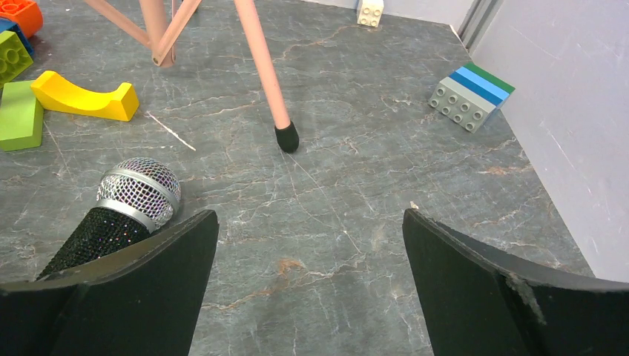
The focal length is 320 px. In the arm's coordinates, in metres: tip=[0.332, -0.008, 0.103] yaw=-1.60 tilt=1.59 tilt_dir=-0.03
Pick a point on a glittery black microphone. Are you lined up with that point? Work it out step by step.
Glittery black microphone: at (138, 196)
Spot straight below the gripper: (289, 290)
Gap right in the picture: about -0.100 m
Gap up in the picture: about 0.035 m
Picture right, in the arm's axes = (cos(yaw), sin(yaw)) = (cos(-1.60), sin(-1.60)) = (-0.029, -1.000)
Picture up, in the arm's axes = (-sin(yaw), cos(yaw)) = (1.000, -0.029)
Move = gap right * picture right + gap up * picture up = -0.100 * (-0.029, -1.000) + 0.035 * (1.000, -0.029) = (0.038, 0.099) m
Goal = tip + move = (0.332, -0.008) + (0.038, 0.099) = (0.370, 0.091) m
Length of the move = sqrt(0.038^2 + 0.099^2) = 0.106 m
Lined up (within 0.02 m)? 0.106 >= 0.02, so no
